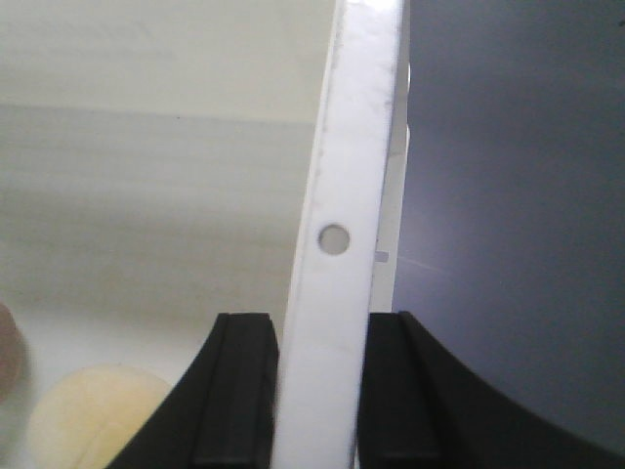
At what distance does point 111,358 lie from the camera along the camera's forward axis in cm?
32.0

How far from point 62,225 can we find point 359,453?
1.141 ft

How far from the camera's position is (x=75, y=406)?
0.265m

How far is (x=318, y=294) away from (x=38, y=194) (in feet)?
1.198

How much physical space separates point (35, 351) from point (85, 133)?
167 millimetres

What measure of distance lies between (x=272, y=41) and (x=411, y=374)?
0.211 meters

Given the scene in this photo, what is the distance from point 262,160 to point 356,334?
280mm

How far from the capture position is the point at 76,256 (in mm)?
358

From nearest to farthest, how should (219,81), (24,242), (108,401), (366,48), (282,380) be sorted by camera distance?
(282,380) → (366,48) → (108,401) → (219,81) → (24,242)

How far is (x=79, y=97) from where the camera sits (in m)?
0.371

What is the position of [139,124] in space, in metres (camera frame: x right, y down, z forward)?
(-0.135, -0.072, 0.378)

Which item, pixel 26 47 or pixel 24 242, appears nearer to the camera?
pixel 26 47

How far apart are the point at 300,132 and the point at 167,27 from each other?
0.125m

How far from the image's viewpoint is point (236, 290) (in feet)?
1.073

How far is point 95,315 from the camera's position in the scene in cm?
33.8

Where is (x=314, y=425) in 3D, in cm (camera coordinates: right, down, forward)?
(0.0, 3.3, 7.8)

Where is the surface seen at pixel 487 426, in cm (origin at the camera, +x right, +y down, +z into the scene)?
(2.5, 2.9, 6.9)

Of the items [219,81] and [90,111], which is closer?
[219,81]

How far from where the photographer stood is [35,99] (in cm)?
38.3

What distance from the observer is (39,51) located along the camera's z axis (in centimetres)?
30.6

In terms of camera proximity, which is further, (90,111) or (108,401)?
(90,111)

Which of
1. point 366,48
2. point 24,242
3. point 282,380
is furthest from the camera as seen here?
point 24,242

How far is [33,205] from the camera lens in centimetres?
37.7
